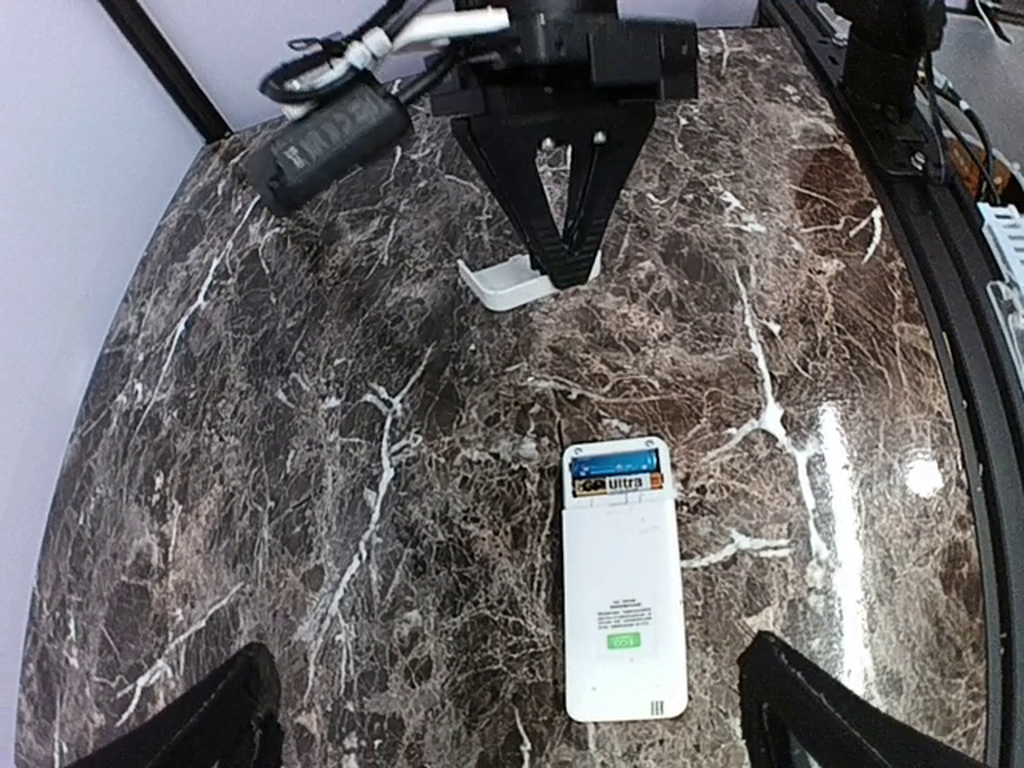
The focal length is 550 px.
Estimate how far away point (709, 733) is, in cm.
20.5
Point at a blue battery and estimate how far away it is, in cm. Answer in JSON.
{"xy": [637, 463], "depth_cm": 26.2}
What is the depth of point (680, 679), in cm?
20.7
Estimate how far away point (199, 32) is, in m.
0.53
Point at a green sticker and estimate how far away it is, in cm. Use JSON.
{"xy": [628, 640], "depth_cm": 22.1}
